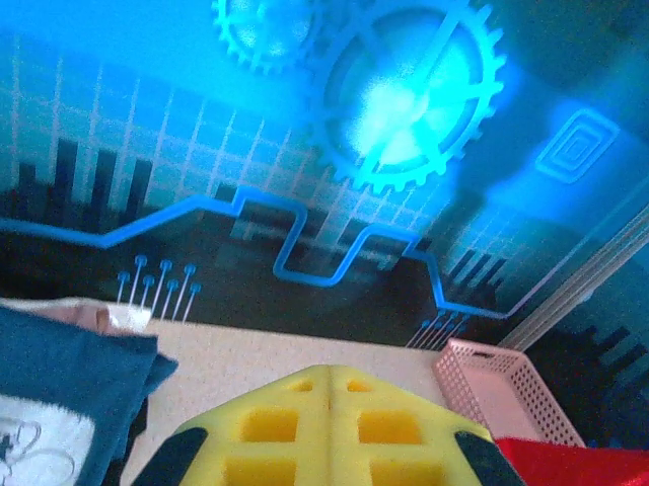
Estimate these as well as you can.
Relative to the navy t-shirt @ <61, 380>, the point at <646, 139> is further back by 24.7 centimeters.
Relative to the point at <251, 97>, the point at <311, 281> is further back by 22.7 centimeters.
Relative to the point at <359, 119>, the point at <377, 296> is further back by 24.0 centimeters.
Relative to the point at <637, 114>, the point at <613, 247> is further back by 18.4 centimeters.
